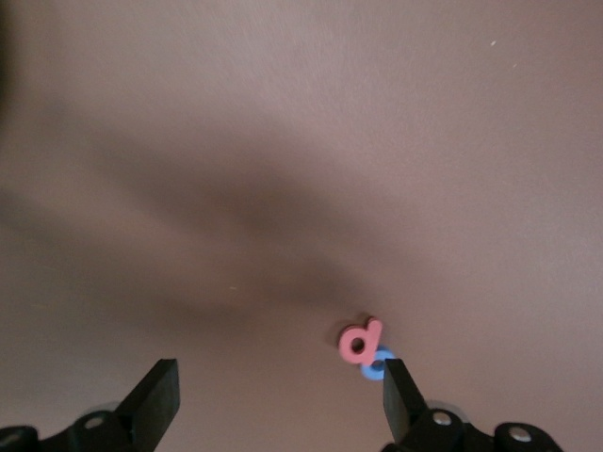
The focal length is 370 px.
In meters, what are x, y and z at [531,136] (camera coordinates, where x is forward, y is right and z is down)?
(0.224, 0.141, -0.058)

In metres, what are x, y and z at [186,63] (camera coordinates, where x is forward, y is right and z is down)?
(0.197, -0.064, -0.091)

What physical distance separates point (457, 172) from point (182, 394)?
0.785 ft

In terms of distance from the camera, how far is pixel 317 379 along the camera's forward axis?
265mm

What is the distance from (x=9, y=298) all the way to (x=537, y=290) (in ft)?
1.153

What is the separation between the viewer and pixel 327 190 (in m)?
0.224

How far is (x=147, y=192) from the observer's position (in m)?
0.215

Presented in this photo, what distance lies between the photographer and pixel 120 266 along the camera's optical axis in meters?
0.227

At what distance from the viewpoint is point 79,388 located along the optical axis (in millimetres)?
249

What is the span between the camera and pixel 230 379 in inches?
10.16

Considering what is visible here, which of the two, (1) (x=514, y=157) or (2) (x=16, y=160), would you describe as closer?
(2) (x=16, y=160)

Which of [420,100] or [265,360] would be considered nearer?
[420,100]

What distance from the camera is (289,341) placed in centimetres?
25.3

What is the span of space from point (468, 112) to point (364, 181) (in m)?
0.074

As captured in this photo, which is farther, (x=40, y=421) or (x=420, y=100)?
(x=40, y=421)

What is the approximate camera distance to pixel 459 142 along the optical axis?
222mm

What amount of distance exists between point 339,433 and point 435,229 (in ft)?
0.571

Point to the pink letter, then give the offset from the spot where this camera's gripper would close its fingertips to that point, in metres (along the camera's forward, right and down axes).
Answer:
(362, 341), offset (0.090, 0.051, 0.015)
